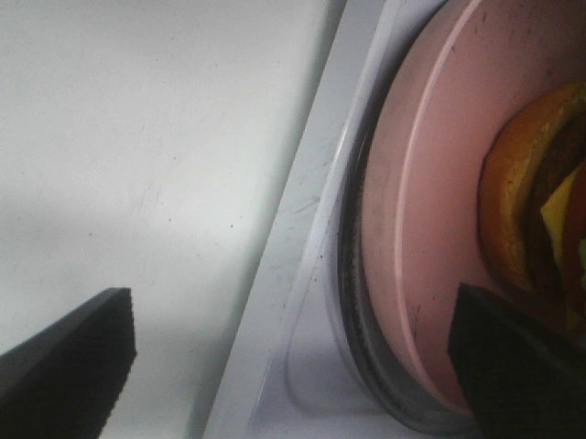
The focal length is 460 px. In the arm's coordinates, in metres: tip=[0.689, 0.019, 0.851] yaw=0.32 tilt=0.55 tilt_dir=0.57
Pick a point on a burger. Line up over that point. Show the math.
Burger: pixel (532, 189)
Going straight down, the gripper lands at: (172, 225)
Error right in the picture: about 0.160 m
Error up in the picture: about 0.013 m
Picture right, in the arm's axes = (cos(yaw), sin(yaw)) = (cos(0.32), sin(0.32)) = (0.949, 0.315)
Picture up, in the arm's axes = (-sin(yaw), cos(yaw)) = (-0.315, 0.949)
Move = error right * picture right + error up * picture up = 0.160 * (0.949, 0.315) + 0.013 * (-0.315, 0.949) = (0.148, 0.063) m
Goal = tip + move = (0.689, 0.019) + (0.148, 0.063) = (0.837, 0.082) m
Length of the move = sqrt(0.148^2 + 0.063^2) = 0.161 m
Lined up before the move (within 0.02 m)? 0.161 >= 0.02, so no
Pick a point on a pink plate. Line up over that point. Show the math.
Pink plate: pixel (487, 55)
Going straight down, the gripper lands at: (172, 225)
Error right in the picture: about 0.150 m
Error up in the picture: about 0.078 m
Picture right, in the arm's axes = (cos(yaw), sin(yaw)) = (cos(0.32), sin(0.32)) = (0.949, 0.315)
Picture up, in the arm's axes = (-sin(yaw), cos(yaw)) = (-0.315, 0.949)
Move = error right * picture right + error up * picture up = 0.150 * (0.949, 0.315) + 0.078 * (-0.315, 0.949) = (0.118, 0.121) m
Goal = tip + move = (0.689, 0.019) + (0.118, 0.121) = (0.807, 0.140) m
Length of the move = sqrt(0.118^2 + 0.121^2) = 0.169 m
Lined up before the move (within 0.02 m)? 0.169 >= 0.02, so no
